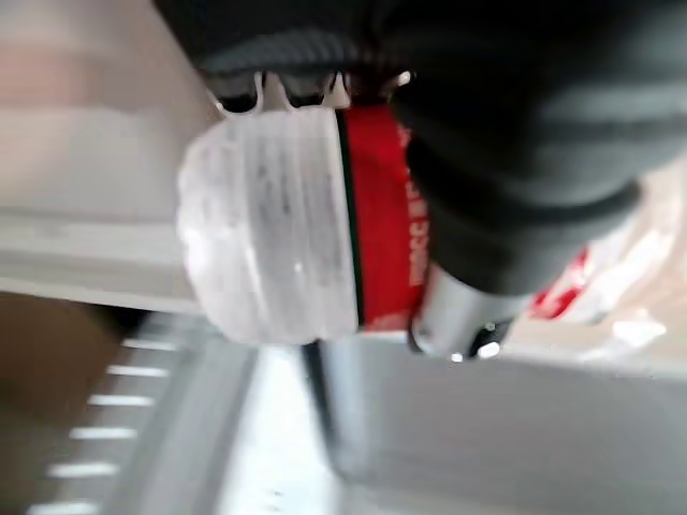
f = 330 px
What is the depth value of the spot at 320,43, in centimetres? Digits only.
7
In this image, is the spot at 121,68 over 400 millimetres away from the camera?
no
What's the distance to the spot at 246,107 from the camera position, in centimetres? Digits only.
12
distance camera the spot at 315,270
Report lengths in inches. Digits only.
3
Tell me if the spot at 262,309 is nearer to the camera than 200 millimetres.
yes
